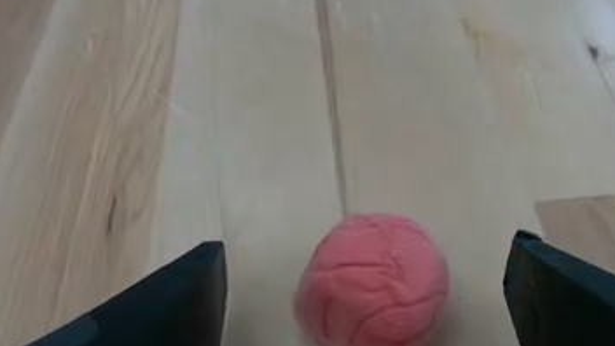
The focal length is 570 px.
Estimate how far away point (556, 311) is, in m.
0.087
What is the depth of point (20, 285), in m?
0.124
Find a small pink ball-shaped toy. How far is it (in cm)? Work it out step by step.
Position in the image: (374, 290)
Opposite edges: (311, 260), (438, 319)
Apparent span = √((438 - 311)² + (319 - 260)²) = 140 px
Real span ≈ 2.5 cm
Depth = focal length × real span / apparent span = 570 × 2.5 / 140 = 10.2 cm
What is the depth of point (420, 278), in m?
0.098
